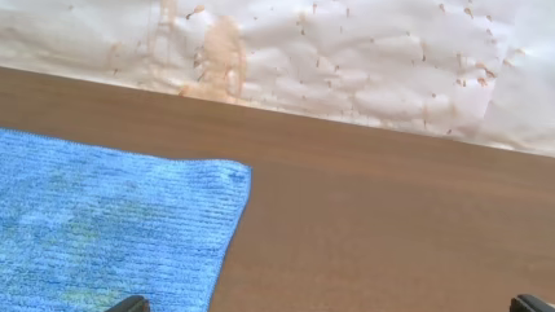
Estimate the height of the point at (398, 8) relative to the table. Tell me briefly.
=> Its height is 16.6 cm.
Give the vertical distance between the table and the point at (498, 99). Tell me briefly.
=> It's 7.2 cm up.
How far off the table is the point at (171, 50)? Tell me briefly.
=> Its height is 5.8 cm.
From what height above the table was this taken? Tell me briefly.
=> It's 25.0 cm up.
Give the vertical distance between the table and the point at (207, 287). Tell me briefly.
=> Its height is 0.0 cm.
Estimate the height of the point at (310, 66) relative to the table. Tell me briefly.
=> Its height is 6.9 cm.
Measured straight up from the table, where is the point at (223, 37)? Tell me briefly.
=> It's 8.8 cm up.
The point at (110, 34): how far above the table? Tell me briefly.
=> It's 6.6 cm up.
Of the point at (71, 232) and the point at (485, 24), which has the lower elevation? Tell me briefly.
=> It's the point at (71, 232).
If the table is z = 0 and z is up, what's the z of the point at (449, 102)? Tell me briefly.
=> It's 5.5 cm up.
